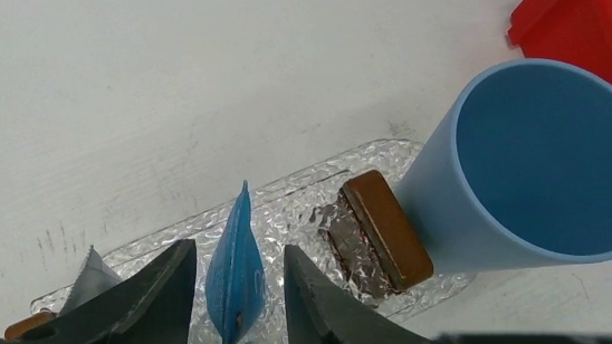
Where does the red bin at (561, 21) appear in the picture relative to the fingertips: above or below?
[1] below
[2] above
[2] above
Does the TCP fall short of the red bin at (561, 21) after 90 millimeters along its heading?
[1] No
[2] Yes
[2] Yes
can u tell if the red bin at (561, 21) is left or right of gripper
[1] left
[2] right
[2] right
